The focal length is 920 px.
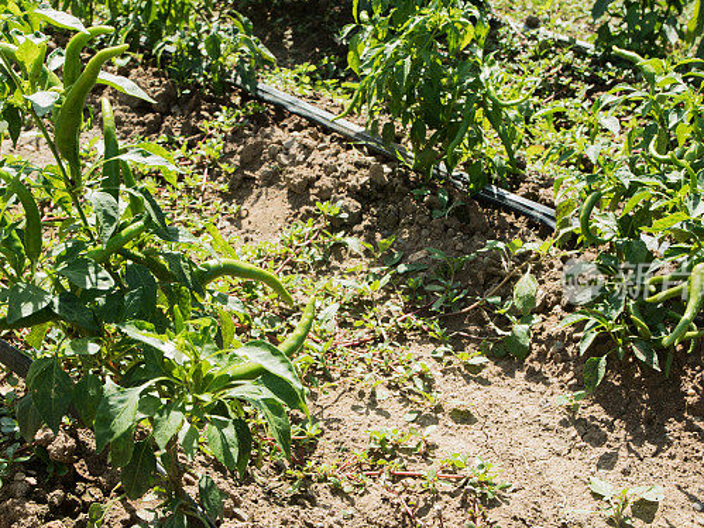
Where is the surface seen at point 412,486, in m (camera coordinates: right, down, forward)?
(0.19, 0.70, 2.89)

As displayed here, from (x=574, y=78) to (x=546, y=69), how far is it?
0.15m

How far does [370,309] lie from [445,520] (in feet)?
3.20

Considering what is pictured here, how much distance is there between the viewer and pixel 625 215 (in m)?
3.26

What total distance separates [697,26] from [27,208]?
12.0 feet

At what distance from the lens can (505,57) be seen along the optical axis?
16.6 ft

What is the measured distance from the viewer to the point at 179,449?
2.70m

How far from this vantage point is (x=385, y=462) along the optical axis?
295cm

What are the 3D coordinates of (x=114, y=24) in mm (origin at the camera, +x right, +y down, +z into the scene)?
(-1252, -1263, 4854)

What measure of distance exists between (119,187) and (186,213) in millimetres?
1896

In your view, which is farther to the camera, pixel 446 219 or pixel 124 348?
pixel 446 219

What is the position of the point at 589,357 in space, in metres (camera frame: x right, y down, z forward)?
(0.84, 0.34, 3.34)

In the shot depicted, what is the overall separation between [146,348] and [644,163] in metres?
1.96

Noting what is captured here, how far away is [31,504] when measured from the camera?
2.51 meters

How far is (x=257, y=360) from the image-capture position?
6.67 feet

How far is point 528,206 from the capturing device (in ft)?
12.6

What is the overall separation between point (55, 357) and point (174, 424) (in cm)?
42

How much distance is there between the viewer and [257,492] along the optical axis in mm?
2769

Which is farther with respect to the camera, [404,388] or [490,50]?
[490,50]

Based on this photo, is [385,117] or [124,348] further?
[385,117]

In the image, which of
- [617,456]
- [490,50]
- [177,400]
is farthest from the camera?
[490,50]

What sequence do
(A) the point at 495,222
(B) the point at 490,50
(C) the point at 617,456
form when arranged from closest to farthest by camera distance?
(C) the point at 617,456 < (A) the point at 495,222 < (B) the point at 490,50

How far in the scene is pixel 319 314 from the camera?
350 cm
